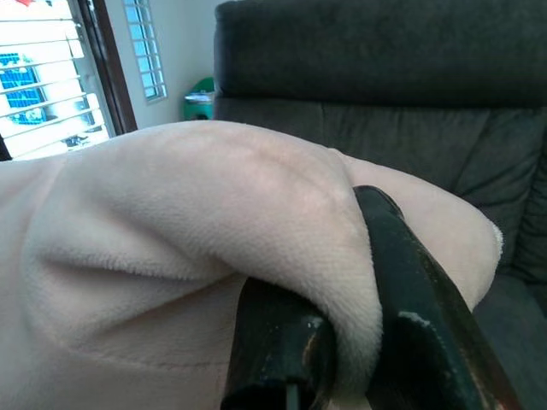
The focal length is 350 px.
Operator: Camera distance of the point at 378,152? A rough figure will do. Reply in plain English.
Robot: Seen from the camera, the point at 378,152 lies at a depth of 27 inches.
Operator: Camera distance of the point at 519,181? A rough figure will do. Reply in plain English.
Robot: Seen from the camera, the point at 519,181 lies at a depth of 25 inches.
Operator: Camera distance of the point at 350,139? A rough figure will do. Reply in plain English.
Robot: Seen from the camera, the point at 350,139 lies at a depth of 28 inches.
